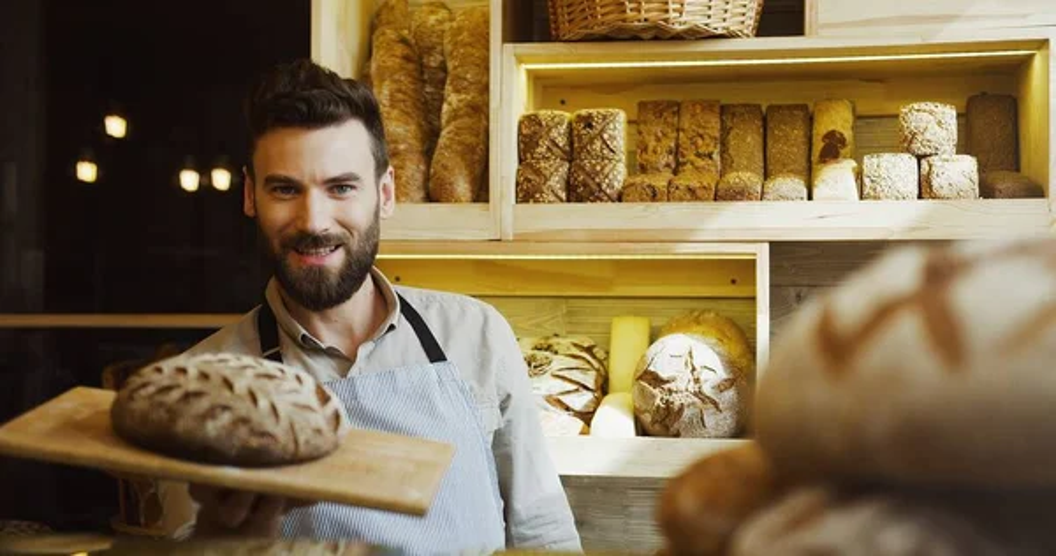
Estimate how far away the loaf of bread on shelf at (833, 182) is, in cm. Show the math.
Opposite edges: (811, 183), (858, 183)
Actual size ≈ 10.4 cm
Size in pixels = 858 − 811 = 47 px
Focal length ≈ 1130 px
Distance from the camera = focal length × actual size / size in pixels = 1130 × 10.4 / 47 = 250.0 cm
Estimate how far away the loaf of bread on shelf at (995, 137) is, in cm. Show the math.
Opposite edges: (988, 92), (988, 172)
Actual size ≈ 18.1 cm
Size in pixels = 172 − 92 = 80 px
Distance from the camera = focal length × actual size / size in pixels = 1130 × 18.1 / 80 = 255.7 cm
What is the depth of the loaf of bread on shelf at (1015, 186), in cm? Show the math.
Opposite edges: (979, 185), (1042, 185)
Actual size ≈ 13.4 cm
Size in pixels = 1042 − 979 = 63 px
Distance from the camera = focal length × actual size / size in pixels = 1130 × 13.4 / 63 = 240.3 cm
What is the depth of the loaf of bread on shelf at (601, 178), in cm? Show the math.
Opposite edges: (568, 180), (625, 180)
Actual size ≈ 13.0 cm
Size in pixels = 625 − 568 = 57 px
Distance from the camera = focal length × actual size / size in pixels = 1130 × 13.0 / 57 = 257.7 cm
